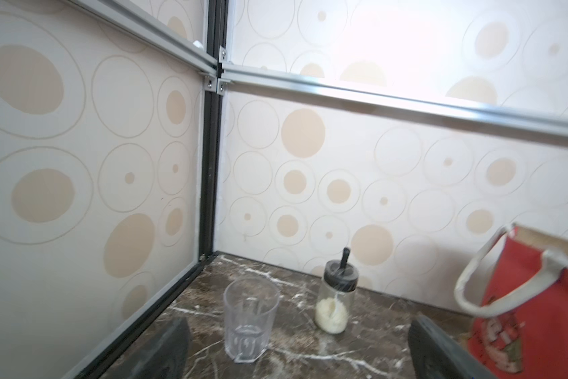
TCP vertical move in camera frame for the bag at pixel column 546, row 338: down
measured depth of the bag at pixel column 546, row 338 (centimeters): 26.4
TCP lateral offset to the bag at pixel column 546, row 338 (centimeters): right by 29.1
